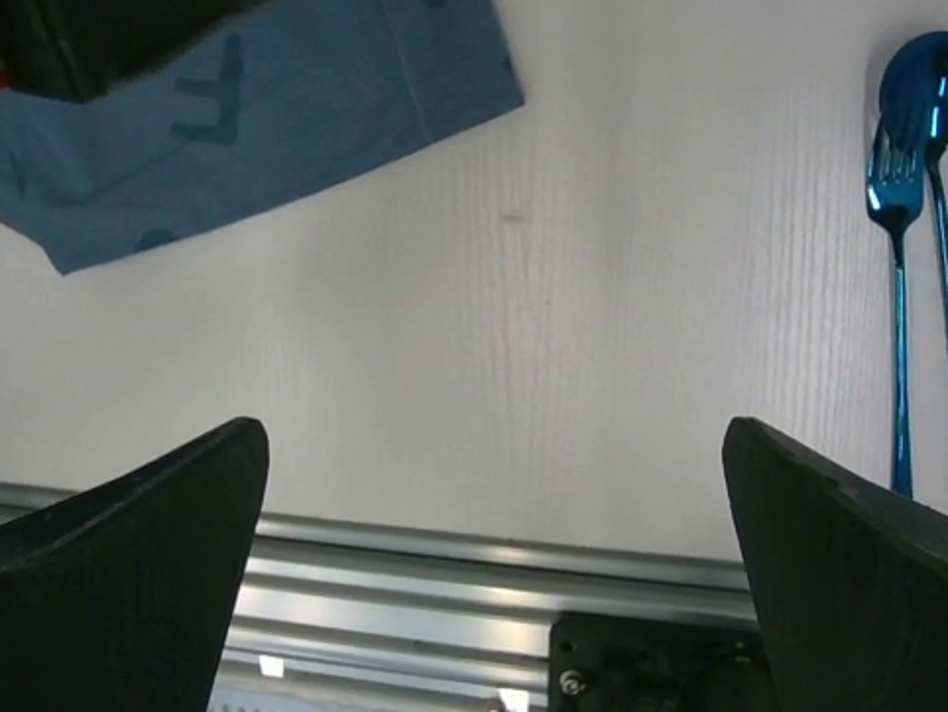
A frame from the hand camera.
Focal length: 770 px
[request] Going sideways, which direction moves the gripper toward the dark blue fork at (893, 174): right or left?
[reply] right
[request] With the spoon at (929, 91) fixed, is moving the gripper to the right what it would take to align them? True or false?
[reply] True
